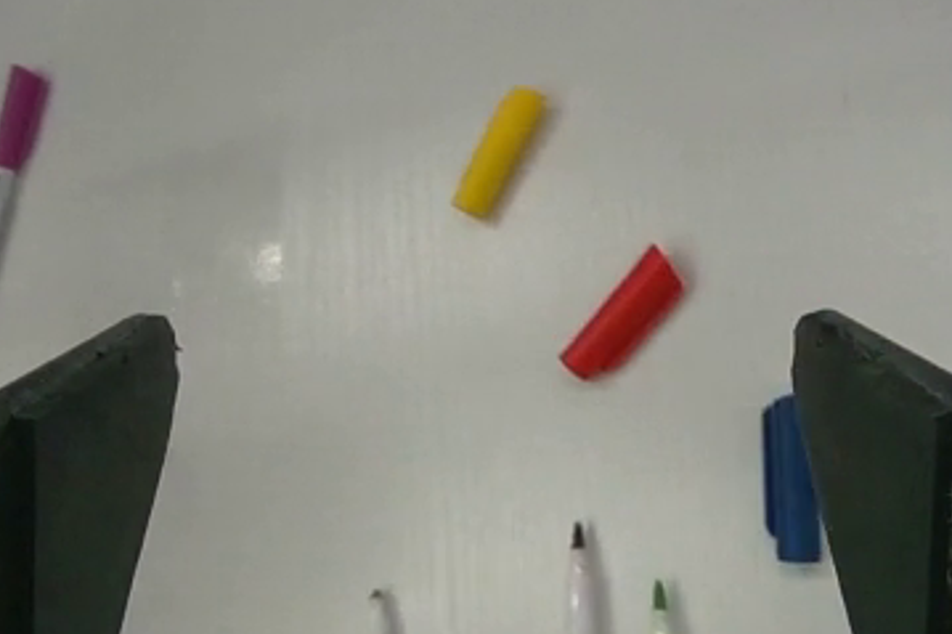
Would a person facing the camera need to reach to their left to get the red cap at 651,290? Yes
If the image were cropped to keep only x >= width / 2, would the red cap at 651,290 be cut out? No
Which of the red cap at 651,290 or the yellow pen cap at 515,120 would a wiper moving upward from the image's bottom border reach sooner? The red cap
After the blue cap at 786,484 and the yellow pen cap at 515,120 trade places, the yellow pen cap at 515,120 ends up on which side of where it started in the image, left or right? Right
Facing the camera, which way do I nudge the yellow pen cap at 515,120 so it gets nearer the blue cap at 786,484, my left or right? Left
